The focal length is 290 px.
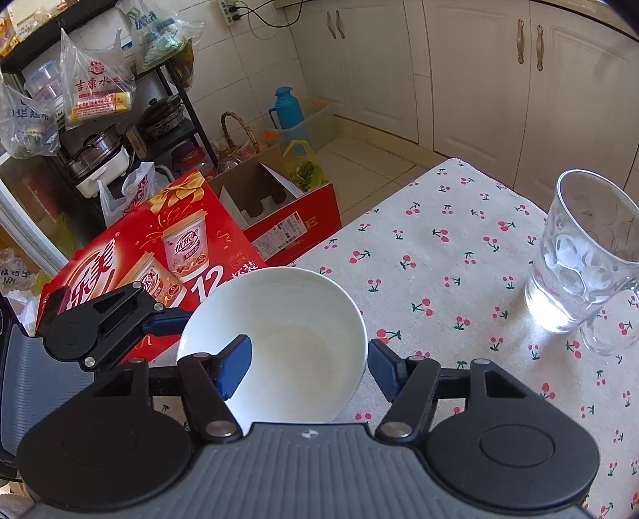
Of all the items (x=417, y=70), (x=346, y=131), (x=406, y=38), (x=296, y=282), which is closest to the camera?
(x=296, y=282)

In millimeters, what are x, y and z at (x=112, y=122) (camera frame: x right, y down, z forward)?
(-889, -685, 992)

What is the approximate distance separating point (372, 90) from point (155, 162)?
3.257 ft

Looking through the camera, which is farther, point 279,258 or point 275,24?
point 275,24

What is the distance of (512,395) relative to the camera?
65mm

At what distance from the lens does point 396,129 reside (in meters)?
1.18

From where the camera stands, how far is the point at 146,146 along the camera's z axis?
1.04m

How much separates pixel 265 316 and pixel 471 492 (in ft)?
0.50

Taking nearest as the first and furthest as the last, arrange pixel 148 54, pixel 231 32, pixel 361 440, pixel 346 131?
pixel 361 440 → pixel 148 54 → pixel 231 32 → pixel 346 131

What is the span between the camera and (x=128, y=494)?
33 mm

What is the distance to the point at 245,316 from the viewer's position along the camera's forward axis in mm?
176

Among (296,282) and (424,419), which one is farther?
(296,282)

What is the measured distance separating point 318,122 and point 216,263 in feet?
4.24

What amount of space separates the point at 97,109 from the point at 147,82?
1.528ft

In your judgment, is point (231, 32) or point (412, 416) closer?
point (412, 416)

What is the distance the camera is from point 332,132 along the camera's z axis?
1.45 metres

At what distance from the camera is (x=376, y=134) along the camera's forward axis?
130.0cm

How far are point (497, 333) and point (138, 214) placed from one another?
0.52 meters

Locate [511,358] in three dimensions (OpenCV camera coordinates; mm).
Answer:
(139, 58, 166)

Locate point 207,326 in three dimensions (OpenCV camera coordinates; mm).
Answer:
(-60, 30, 166)

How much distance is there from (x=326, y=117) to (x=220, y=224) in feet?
4.21

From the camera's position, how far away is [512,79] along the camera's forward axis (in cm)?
57.5

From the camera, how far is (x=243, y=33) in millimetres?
1082
